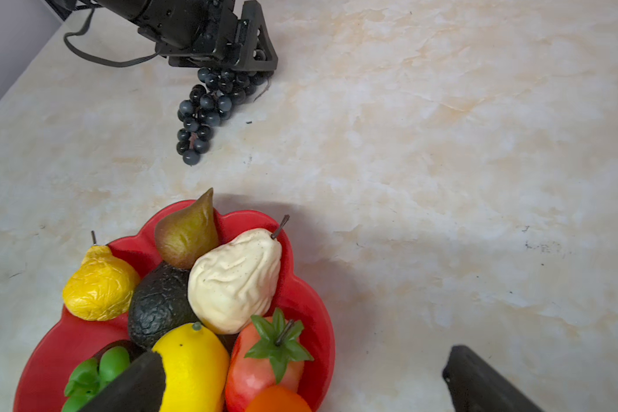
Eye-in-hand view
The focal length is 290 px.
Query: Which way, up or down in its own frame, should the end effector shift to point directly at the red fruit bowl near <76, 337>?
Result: down
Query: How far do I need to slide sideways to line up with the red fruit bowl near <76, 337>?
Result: left 20.6 cm
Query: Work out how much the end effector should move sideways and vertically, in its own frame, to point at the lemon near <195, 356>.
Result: left 7.6 cm, then down 9.0 cm
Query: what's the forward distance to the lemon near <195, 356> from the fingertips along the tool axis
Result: 7.1 cm
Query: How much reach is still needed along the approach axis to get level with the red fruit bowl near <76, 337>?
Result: 11.9 cm
